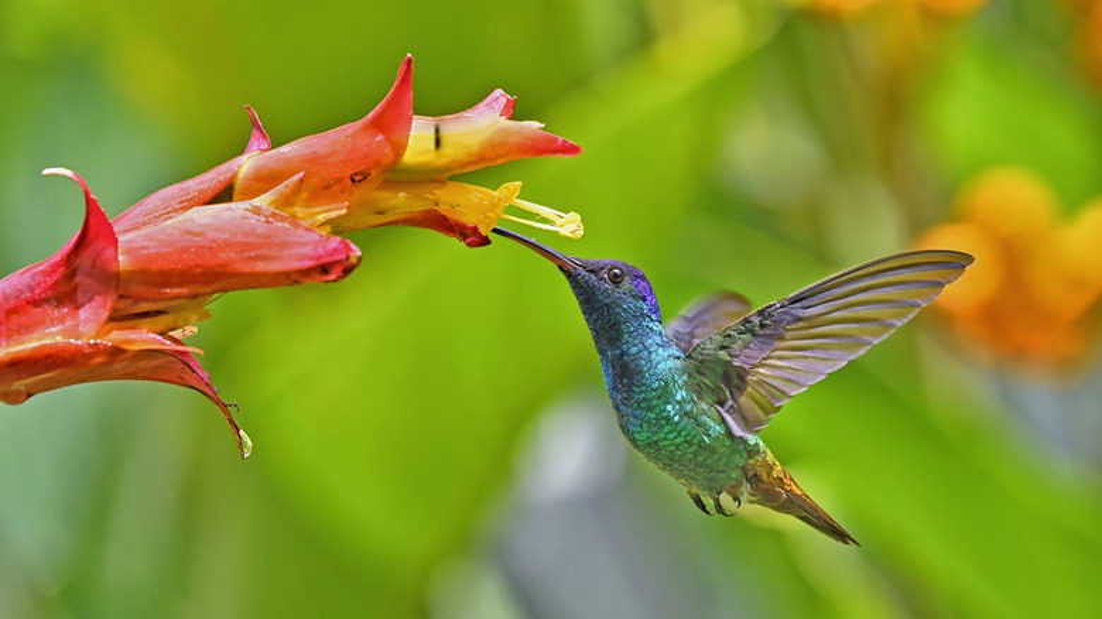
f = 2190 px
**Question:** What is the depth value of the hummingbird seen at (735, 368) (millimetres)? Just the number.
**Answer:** 467

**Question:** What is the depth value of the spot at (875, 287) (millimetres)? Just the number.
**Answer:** 442

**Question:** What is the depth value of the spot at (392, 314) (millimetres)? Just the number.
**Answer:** 566

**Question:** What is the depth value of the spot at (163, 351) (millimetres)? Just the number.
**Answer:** 351

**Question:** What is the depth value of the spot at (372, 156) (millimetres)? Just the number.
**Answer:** 355

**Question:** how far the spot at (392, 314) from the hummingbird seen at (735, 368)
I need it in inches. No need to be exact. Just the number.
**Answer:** 5

